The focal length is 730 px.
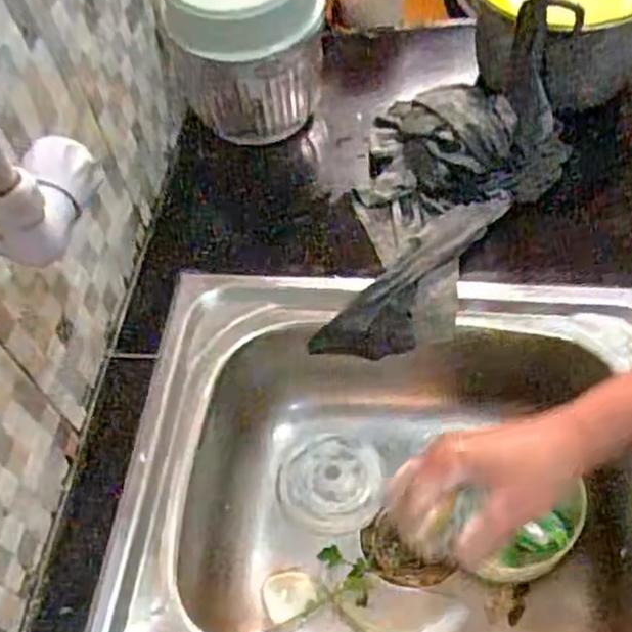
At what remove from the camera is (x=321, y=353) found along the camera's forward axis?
762mm

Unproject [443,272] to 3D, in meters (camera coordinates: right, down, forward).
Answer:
(0.129, -0.043, 0.734)

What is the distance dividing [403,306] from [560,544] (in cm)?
27.3

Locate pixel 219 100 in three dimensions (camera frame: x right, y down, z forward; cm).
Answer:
(-10.7, -24.1, 86.9)

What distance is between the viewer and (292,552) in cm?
74.3

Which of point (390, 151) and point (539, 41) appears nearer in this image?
point (539, 41)

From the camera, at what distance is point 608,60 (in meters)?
0.796

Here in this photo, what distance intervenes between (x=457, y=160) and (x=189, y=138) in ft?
1.040

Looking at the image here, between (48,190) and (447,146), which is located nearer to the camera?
(48,190)

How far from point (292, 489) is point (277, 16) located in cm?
48.5

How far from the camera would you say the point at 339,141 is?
87.9cm

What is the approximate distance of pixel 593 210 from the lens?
32.46 inches

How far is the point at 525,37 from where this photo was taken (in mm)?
736

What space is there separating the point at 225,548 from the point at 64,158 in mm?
445

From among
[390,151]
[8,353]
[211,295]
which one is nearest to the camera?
[8,353]

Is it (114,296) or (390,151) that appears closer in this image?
(114,296)

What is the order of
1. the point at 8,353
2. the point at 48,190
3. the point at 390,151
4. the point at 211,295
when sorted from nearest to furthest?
the point at 48,190 → the point at 8,353 → the point at 211,295 → the point at 390,151

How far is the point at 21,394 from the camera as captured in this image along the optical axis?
0.579m

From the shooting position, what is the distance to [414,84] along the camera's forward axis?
962 millimetres

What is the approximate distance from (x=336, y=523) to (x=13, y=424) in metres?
0.342

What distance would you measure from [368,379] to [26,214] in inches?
16.39

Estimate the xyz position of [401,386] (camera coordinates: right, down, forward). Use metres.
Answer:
(0.093, 0.076, 0.778)

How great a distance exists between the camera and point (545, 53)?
0.761 metres
